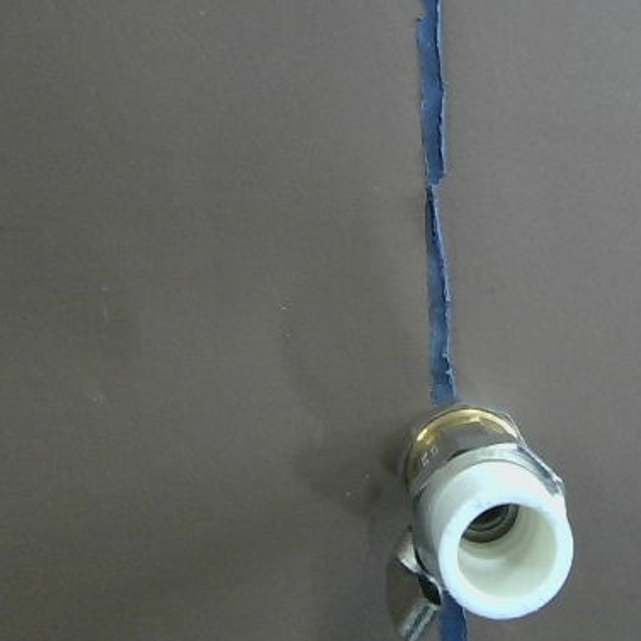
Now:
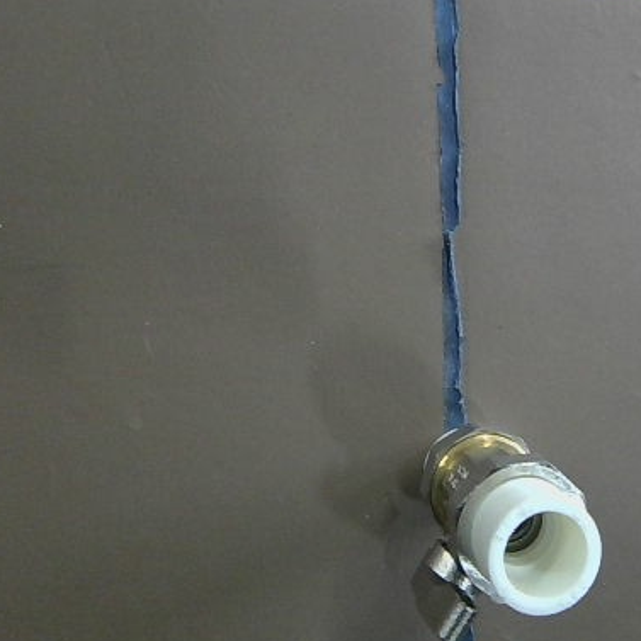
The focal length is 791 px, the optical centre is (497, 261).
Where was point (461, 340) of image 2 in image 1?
[448, 305]
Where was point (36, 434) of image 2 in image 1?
out of view
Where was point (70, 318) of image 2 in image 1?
[22, 284]
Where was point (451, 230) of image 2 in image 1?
[434, 183]
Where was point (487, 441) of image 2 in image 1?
[469, 416]
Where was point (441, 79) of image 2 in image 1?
[420, 12]
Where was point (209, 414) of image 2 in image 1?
[174, 385]
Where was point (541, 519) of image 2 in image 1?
[513, 508]
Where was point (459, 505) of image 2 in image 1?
[418, 492]
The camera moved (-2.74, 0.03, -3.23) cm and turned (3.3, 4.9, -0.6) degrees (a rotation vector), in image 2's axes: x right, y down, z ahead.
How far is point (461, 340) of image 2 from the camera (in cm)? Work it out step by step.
Same point in image 1: (448, 305)
Lens distortion: small
Without the rotation = (448, 305) rotated by (-3.3, -4.9, 0.6) degrees = (378, 351)
Disparity in x = 378 - 461 = -83 px
Pixels from centre = 378 - 497 = -119 px
Depth = (focal length * move right - pixels from centre * move ahead) / disparity = (791 * (-2.74) - (-119) * (-3.23)) / (-83) = (-2167.34 - 384.37) / (-83) = -2551.71 / (-83) = 30.7 cm
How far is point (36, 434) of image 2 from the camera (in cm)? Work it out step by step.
Same point in image 1: out of view, so can't triangulate
Depth ~ 26.7 cm
